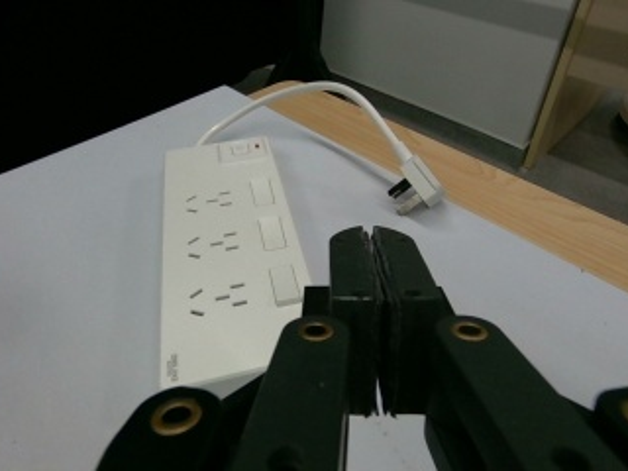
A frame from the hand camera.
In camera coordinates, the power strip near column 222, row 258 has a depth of 10.3 inches.
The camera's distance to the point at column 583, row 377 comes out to 8.7 inches.
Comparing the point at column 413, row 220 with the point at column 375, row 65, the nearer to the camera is the point at column 413, row 220.
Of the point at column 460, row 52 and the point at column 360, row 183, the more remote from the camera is the point at column 460, row 52.
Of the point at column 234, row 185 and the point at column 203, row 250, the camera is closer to the point at column 203, row 250.
